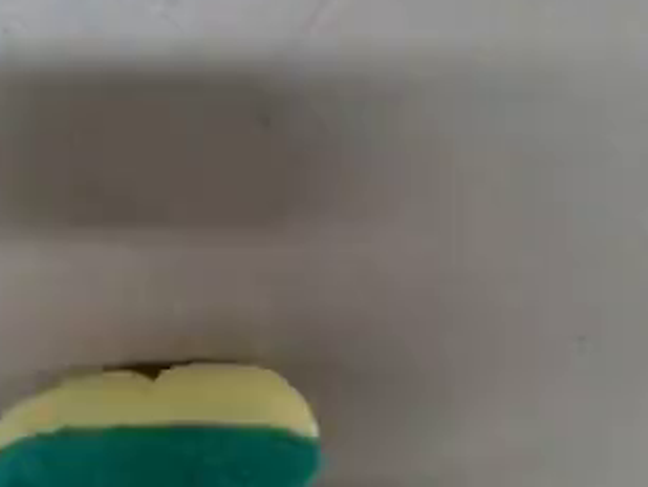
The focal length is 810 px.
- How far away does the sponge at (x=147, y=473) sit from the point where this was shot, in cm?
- Its depth is about 12.7 centimeters.
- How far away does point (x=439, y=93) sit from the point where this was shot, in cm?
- Its depth is about 15.7 centimeters.
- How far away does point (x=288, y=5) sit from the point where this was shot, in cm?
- Its depth is about 14.7 centimeters.
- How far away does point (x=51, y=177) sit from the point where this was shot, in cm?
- Its depth is about 14.4 centimeters.
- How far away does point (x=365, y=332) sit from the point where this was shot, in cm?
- Its depth is about 16.6 centimeters.
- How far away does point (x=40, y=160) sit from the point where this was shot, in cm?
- Its depth is about 14.3 centimeters.
